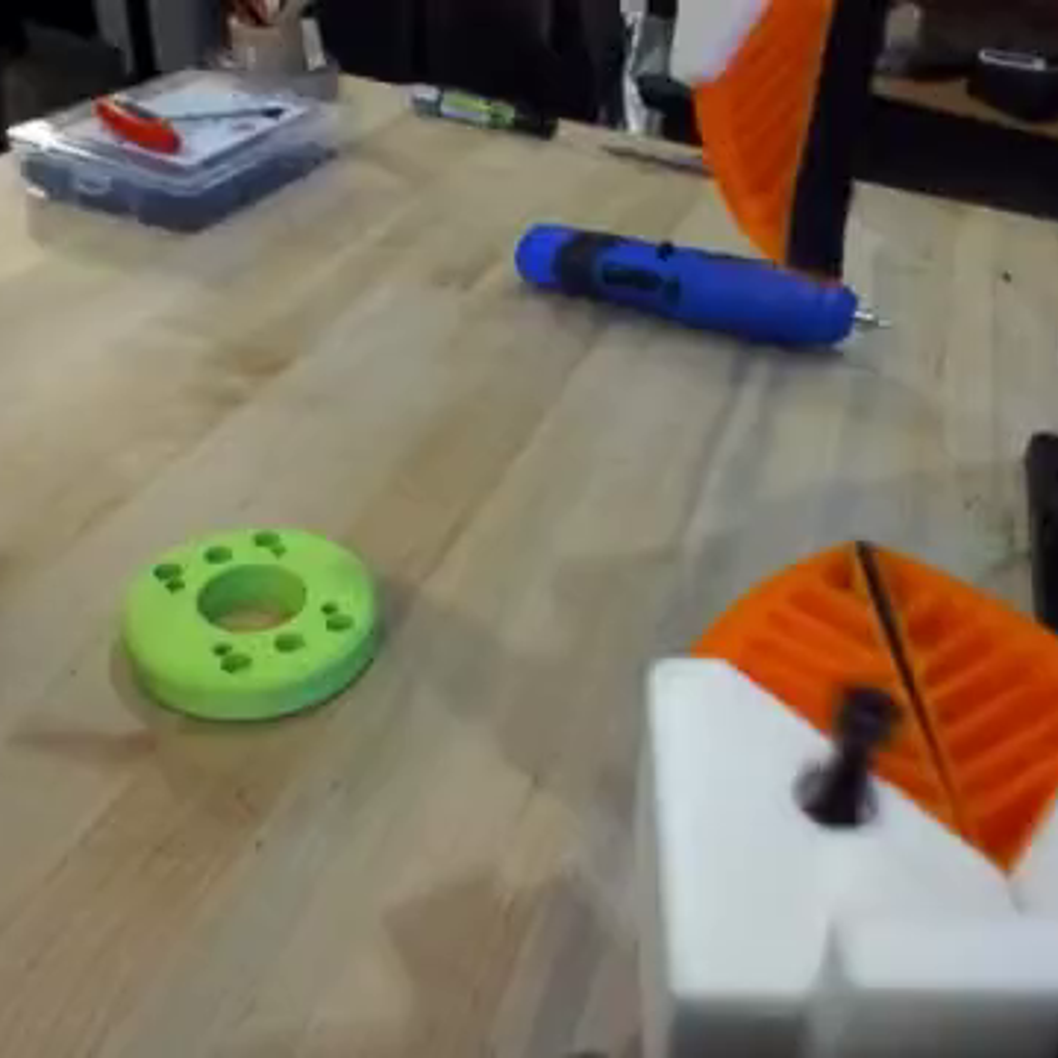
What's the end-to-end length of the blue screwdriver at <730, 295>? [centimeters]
20.7 cm
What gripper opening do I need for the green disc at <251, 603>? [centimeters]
8.5 cm
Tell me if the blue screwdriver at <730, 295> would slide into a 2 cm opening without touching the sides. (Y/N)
N
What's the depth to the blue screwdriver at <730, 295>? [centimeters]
61.4 cm
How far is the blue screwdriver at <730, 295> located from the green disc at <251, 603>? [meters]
0.337 m
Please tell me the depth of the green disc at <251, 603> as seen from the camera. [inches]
15.9 in
